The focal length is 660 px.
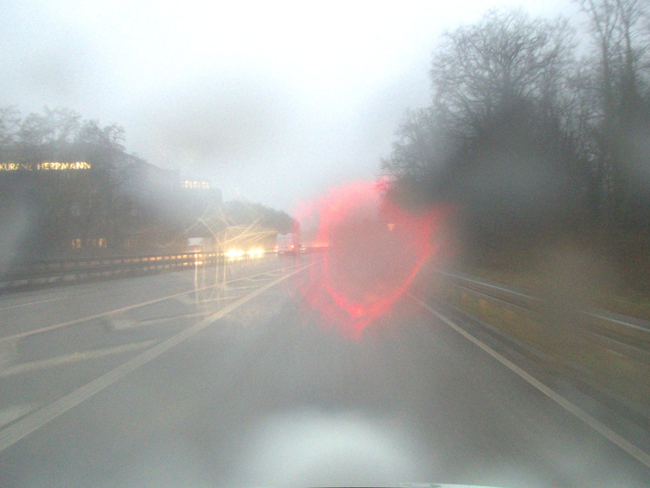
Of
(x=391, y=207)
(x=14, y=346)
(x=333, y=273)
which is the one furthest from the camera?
(x=391, y=207)

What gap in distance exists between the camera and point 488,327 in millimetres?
12167

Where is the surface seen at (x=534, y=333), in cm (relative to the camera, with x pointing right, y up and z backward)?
(317, -129, -980)

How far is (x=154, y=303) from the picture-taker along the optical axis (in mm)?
17604

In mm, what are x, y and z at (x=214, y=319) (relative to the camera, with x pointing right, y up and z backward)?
(-2303, -1512, -13851)

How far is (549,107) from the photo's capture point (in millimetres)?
42216

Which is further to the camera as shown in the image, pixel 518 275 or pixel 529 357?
pixel 518 275

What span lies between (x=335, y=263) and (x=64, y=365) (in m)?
18.5

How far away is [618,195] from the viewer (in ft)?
143

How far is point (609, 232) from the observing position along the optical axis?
24.9m

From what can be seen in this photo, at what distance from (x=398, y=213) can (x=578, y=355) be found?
39.6m

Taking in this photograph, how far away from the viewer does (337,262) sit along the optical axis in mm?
27095

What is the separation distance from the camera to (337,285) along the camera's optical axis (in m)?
27.2

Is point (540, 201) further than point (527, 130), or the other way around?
point (527, 130)

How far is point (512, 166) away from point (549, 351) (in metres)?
28.2

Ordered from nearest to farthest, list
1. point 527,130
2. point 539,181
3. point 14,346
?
1. point 14,346
2. point 539,181
3. point 527,130

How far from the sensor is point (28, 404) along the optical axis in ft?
21.5

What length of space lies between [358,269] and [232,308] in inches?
458

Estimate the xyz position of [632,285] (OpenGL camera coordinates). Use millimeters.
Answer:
(9504, -1226, -19863)

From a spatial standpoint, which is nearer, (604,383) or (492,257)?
(604,383)

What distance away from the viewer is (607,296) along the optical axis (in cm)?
1812

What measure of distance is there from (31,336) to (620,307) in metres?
13.3

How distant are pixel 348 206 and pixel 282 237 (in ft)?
84.1
